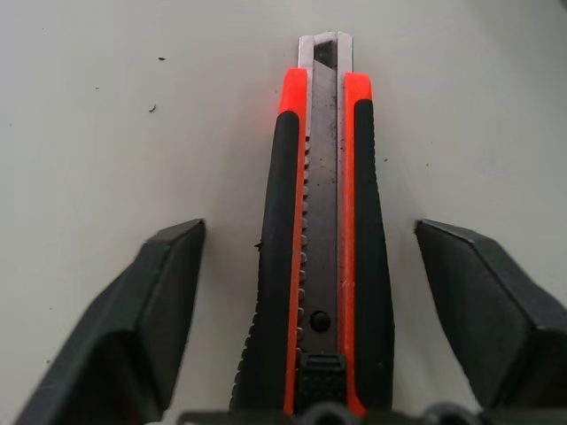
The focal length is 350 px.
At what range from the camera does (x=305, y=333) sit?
8.5 cm

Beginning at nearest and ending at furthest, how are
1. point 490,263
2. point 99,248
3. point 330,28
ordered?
1. point 490,263
2. point 99,248
3. point 330,28

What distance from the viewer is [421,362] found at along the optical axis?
9.0 centimetres

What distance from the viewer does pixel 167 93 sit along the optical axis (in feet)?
0.372

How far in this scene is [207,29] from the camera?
121 millimetres

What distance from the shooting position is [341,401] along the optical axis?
0.074 m

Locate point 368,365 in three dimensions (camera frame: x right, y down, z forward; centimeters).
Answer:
(1.9, 3.3, 7.6)

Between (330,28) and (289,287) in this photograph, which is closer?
(289,287)

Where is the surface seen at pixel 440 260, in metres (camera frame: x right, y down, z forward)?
(0.040, 0.011, 0.088)

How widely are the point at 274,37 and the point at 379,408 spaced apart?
117 millimetres

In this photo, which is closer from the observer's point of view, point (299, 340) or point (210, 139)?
point (299, 340)

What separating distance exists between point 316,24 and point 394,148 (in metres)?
0.055

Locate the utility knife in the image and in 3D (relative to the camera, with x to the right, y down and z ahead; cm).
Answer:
[323, 256], at (1.0, 1.0, 9.0)

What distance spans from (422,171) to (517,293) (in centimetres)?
5.5

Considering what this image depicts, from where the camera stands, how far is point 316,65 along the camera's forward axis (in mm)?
109

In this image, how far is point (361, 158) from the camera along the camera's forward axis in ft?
0.302

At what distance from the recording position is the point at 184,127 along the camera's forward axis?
4.32 inches
